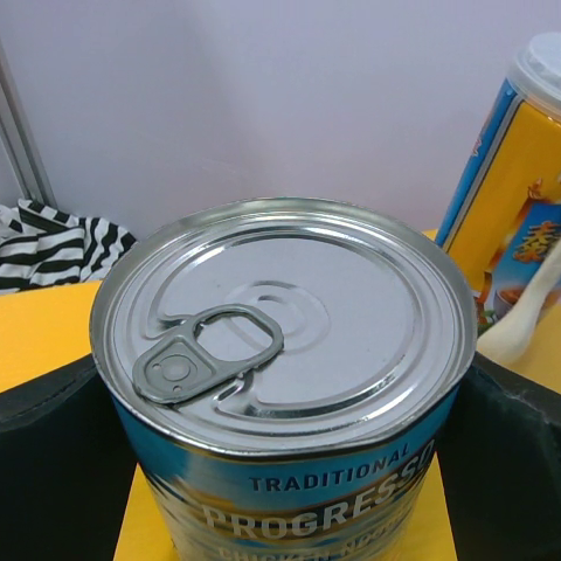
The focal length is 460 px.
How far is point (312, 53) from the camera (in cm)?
39.6
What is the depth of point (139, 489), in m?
0.177
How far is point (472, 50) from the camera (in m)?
0.340
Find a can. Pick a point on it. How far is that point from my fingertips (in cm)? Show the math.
Where the fingertips would meet: at (291, 337), depth ≈ 14.9 cm
Can: at (284, 341), depth ≈ 9.2 cm
Ahead = object depth - fingertip depth = 9.2 - 14.9 = -5.7 cm
Right of the fingertips ≈ 0.1 cm
Down from the fingertips ≈ -0.6 cm
Distance = √(ahead² + right² + down²) = √((-5.7)² + 0.1² + (-0.6)²) = 5.7 cm
